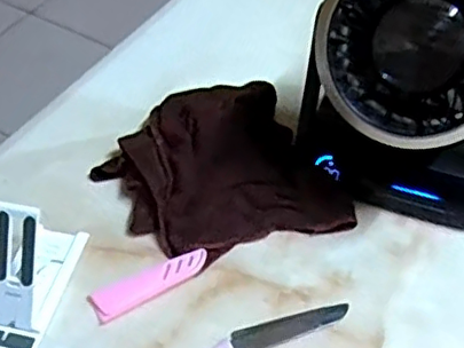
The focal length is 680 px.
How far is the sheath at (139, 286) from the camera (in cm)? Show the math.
Edge pixels: (94, 311), (207, 252)
Physical size: about 10.1 cm
Size in the image = sqrt((207 - 94)^2 + (311 - 252)^2) = 127 px
Depth = focal length * physical size / size in the image = 680 * 10.1 / 127 = 54.1 cm
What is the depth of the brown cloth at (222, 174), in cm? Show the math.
Edge pixels: (90, 170), (356, 225)
Physical size: about 23.5 cm
Size in the image = sqrt((356 - 90)^2 + (225 - 170)^2) = 272 px
Depth = focal length * physical size / size in the image = 680 * 23.5 / 272 = 58.8 cm
